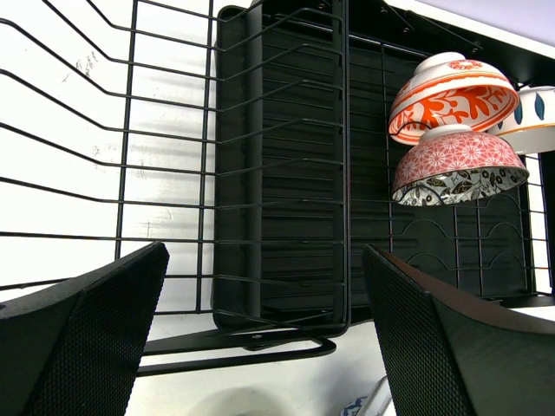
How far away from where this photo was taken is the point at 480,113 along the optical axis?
353 mm

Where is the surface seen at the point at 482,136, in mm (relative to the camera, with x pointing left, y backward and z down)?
(-174, -283, -62)

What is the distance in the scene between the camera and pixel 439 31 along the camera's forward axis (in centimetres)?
34.7

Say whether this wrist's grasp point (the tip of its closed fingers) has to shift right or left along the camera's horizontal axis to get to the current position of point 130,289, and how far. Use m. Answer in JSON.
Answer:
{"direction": "left", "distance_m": 0.043}

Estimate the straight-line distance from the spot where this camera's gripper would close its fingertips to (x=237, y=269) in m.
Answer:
0.14

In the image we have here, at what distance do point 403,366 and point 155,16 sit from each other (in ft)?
1.20

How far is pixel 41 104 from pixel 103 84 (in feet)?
0.18

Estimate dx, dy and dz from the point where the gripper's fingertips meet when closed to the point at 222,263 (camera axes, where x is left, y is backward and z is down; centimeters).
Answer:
(4.1, -14.8, 2.9)

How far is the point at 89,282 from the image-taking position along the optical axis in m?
0.10

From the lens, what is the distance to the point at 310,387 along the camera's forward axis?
358mm

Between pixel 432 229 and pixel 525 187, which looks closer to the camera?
pixel 432 229

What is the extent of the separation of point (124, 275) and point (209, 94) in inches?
10.76

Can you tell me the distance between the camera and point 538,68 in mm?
415

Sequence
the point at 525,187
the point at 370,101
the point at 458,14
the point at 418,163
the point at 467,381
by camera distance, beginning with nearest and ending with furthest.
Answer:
the point at 467,381
the point at 418,163
the point at 370,101
the point at 525,187
the point at 458,14

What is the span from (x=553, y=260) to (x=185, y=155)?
466 millimetres

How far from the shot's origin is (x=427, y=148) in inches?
11.69

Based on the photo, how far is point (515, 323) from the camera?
0.07 meters

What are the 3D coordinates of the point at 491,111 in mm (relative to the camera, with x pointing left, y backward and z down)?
(-218, -340, -100)

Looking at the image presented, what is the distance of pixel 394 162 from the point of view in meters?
0.38

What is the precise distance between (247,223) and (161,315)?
0.401ft

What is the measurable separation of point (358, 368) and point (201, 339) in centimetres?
26.7

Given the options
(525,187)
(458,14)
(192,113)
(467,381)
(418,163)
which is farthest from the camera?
(458,14)

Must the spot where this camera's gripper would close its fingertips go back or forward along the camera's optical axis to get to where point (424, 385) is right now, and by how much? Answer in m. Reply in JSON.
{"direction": "back", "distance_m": 0.061}

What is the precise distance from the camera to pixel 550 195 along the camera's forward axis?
16.92 inches

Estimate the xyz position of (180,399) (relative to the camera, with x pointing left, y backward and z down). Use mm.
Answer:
(88, -310, 174)

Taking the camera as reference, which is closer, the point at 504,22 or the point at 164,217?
the point at 164,217

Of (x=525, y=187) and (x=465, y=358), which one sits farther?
(x=525, y=187)
